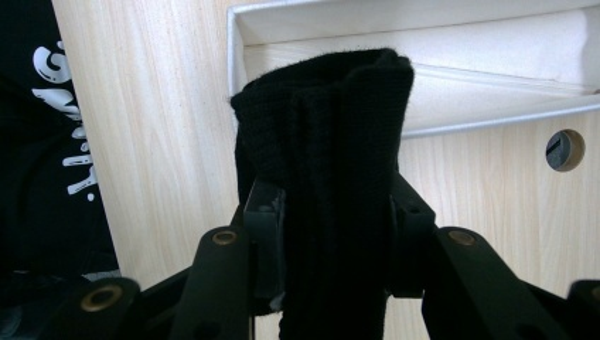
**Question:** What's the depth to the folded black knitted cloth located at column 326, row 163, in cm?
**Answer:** Around 7.8 cm.

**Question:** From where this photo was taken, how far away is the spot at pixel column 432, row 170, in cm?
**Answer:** Around 34.2 cm.

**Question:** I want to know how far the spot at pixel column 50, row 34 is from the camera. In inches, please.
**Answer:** Around 13.4 in.

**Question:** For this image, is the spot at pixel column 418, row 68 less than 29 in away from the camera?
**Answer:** Yes.

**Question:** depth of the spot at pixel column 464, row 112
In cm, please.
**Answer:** Around 33.3 cm.

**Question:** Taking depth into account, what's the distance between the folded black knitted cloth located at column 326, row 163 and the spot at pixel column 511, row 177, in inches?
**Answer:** Around 14.3 in.

